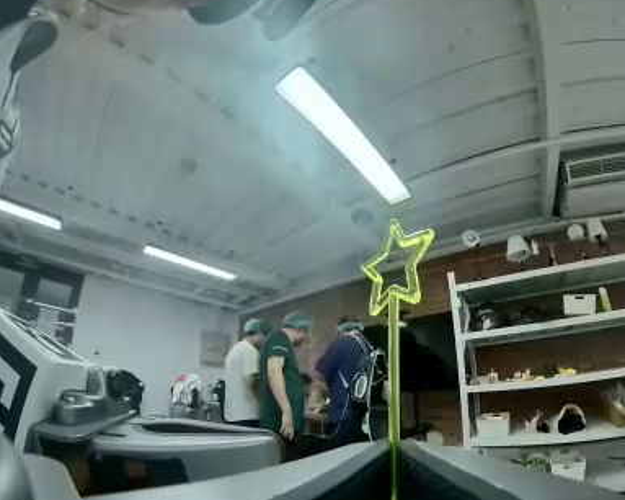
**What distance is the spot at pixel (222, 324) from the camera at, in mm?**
The depth is 5526 mm.

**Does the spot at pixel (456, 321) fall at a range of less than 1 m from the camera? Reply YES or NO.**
NO

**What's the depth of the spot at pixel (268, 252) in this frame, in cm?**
Around 390.3 cm.

